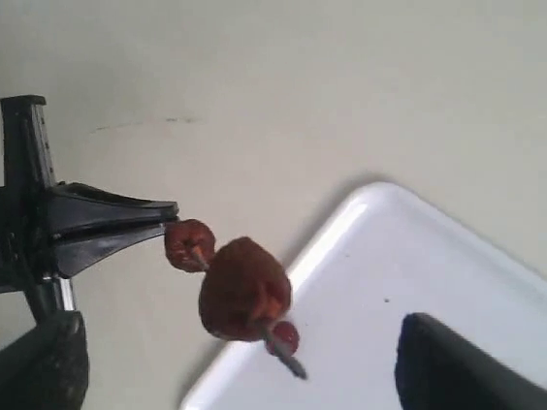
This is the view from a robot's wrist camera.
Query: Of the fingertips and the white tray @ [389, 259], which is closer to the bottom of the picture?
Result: the fingertips
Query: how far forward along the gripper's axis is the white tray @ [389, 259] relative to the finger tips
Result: approx. 20.9 cm
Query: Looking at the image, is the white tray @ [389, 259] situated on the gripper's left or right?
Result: right
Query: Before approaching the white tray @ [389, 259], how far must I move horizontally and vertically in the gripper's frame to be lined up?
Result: right: 10.9 cm and down: 7.9 cm
